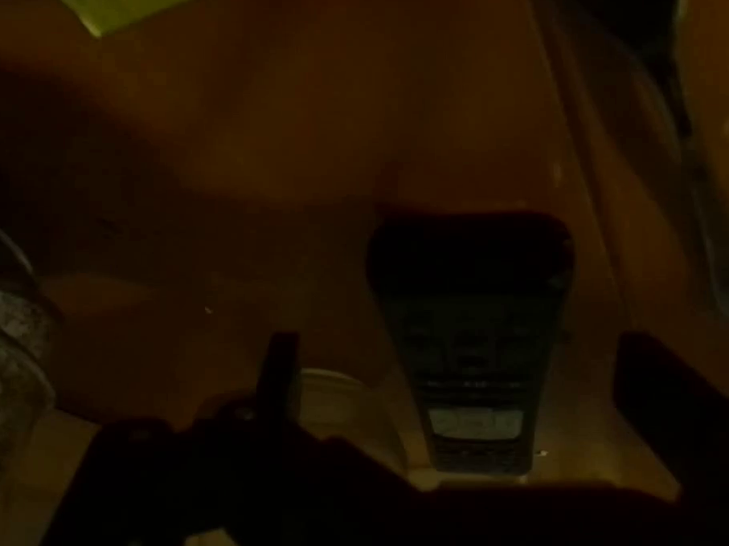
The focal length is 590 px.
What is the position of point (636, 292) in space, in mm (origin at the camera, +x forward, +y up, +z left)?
(185, -6, -84)

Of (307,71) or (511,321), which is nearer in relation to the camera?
(307,71)

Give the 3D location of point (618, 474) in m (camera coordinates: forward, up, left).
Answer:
(0.364, -0.123, -0.155)

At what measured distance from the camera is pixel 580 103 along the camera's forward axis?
4.92 inches

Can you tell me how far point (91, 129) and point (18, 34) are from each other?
2.7 cm

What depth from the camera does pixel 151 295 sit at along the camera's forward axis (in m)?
0.21

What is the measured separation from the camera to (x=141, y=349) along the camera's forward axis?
0.840ft

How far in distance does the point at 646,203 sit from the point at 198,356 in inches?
7.40

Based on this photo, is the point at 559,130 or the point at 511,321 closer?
the point at 559,130

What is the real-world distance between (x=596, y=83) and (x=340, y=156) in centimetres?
5.9

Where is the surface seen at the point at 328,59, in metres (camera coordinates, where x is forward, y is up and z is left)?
(0.121, 0.044, 0.007)

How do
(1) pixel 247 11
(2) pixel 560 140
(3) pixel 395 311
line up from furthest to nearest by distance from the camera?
1. (3) pixel 395 311
2. (2) pixel 560 140
3. (1) pixel 247 11

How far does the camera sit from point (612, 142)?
133mm

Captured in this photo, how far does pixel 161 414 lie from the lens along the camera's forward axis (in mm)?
335

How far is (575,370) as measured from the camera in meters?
0.24

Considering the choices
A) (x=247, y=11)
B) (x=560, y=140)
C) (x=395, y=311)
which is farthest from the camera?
(x=395, y=311)

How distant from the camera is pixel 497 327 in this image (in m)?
0.16

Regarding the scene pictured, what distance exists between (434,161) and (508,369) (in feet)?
0.23

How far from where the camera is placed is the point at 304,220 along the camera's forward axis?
167 millimetres

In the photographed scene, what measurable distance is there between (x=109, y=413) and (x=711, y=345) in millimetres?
308

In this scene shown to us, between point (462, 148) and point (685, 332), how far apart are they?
12.0 centimetres

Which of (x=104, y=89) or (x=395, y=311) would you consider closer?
(x=104, y=89)

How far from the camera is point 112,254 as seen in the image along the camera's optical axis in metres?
0.19
